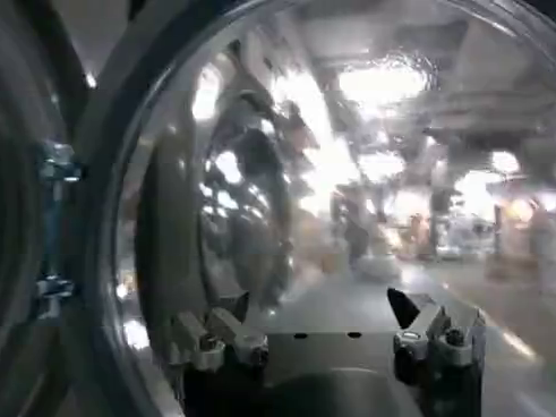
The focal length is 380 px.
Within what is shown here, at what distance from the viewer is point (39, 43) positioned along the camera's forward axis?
364mm

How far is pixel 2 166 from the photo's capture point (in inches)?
13.67

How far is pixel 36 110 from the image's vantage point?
36.6cm

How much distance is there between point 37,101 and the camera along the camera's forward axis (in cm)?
36.7

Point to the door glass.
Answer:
(395, 147)

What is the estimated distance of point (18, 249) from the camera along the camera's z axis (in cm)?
34.9

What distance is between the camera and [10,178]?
0.350 meters

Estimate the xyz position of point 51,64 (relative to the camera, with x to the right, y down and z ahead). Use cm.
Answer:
(-21.6, -13.8, 37.4)

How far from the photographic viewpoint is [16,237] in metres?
0.350

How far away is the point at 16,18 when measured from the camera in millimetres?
349

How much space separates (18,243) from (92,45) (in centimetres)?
21.5

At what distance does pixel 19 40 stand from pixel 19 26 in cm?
1.1

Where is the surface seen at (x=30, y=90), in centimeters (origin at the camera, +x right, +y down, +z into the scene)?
(-22.8, -10.9, 36.2)
